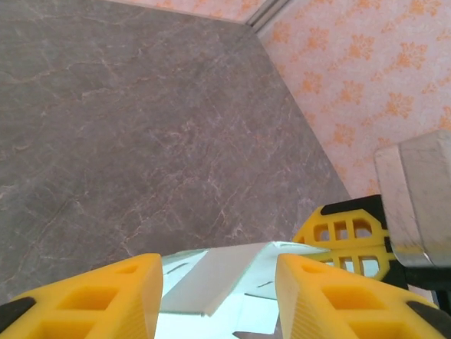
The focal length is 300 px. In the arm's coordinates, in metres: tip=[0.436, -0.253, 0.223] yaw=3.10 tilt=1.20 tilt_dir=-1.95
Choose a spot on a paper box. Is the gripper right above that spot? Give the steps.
Paper box: at (218, 274)
Where the gripper would land: (43, 325)
Gap right in the picture ≈ 0.018 m
Gap up in the picture ≈ 0.005 m
Picture right, in the arm's axes = (cos(yaw), sin(yaw)) = (cos(3.10), sin(3.10)) = (-0.999, 0.042)
Picture up, in the arm's axes = (-sin(yaw), cos(yaw)) = (-0.042, -0.999)
Move = gap right × picture right + gap up × picture up = 0.018 × (-0.999, 0.042) + 0.005 × (-0.042, -0.999) = (-0.018, -0.004) m
Target = tip + move = (0.436, -0.253) + (-0.018, -0.004) = (0.418, -0.257) m
Length of the move = √((-0.018)² + (-0.004)²) = 0.018 m
Lined up (within 0.02 m)? 0.018 < 0.02, so yes
